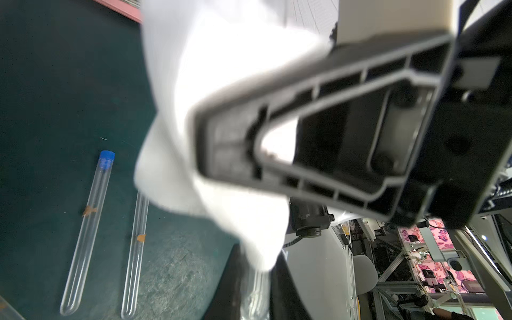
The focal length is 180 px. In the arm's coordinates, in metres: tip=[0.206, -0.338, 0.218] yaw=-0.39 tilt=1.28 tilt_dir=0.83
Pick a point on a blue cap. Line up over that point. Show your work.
Blue cap: pixel (107, 156)
Spot straight below the gripper: (117, 280)
Gap right in the image ~ -0.065 m
Gap up in the image ~ 0.122 m
Image right, in the arm's axes = (cos(yaw), sin(yaw)) = (cos(-0.39), sin(-0.39)) = (0.925, -0.380)
Image up, in the arm's axes = (-sin(yaw), cos(yaw)) = (0.380, 0.925)
Move = gap right * image right + gap up * image up = -0.065 * (0.925, -0.380) + 0.122 * (0.380, 0.925) = (-0.014, 0.138) m
Goal = tip + move = (0.206, -0.338) + (-0.014, 0.138) = (0.192, -0.200) m
Distance to move = sqrt((-0.014)**2 + 0.138**2) = 0.139 m
Lined up before moving (within 0.02 m)? 0.139 >= 0.02, so no
